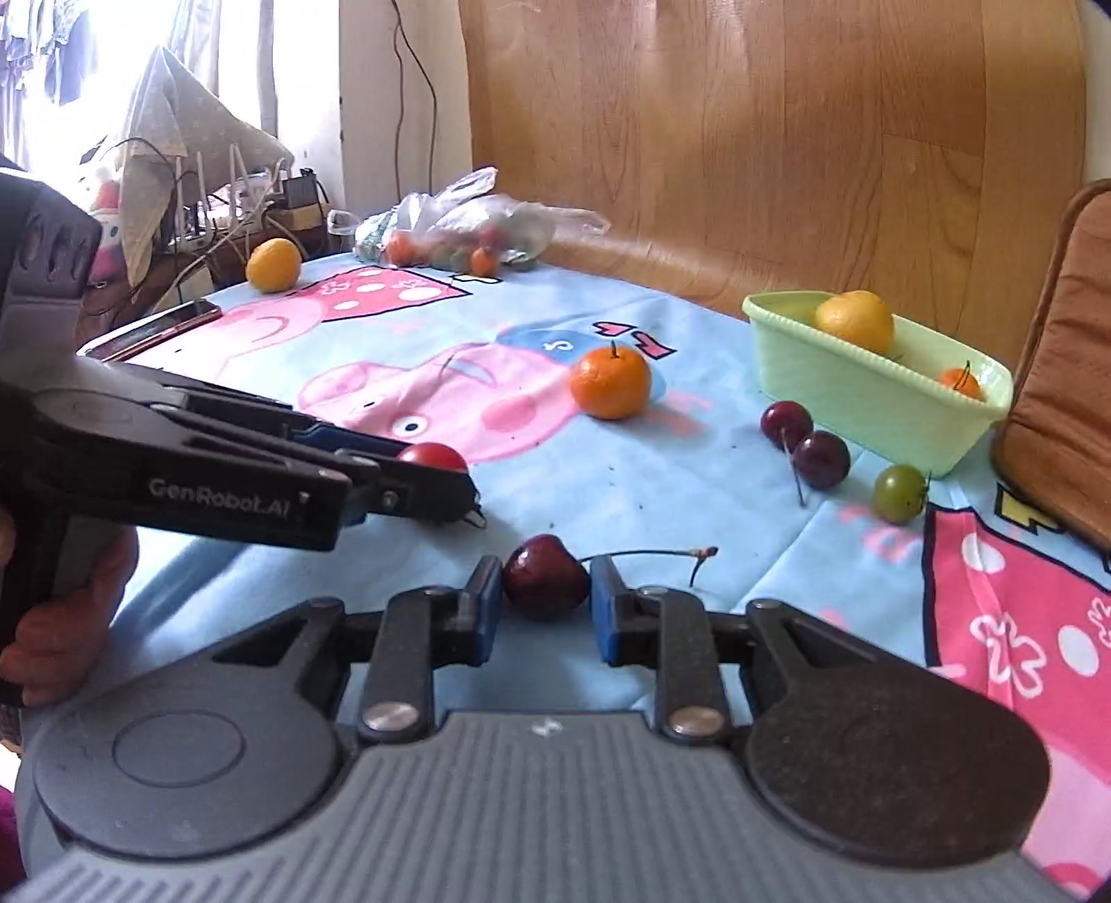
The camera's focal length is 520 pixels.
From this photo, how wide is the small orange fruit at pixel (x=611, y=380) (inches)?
roughly 1.6 inches
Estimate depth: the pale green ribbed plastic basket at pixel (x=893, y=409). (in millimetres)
roughly 221 millimetres
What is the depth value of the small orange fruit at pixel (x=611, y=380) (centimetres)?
roughly 25.2 centimetres
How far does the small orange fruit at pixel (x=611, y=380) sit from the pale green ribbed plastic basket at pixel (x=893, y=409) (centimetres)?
roughly 14.9 centimetres
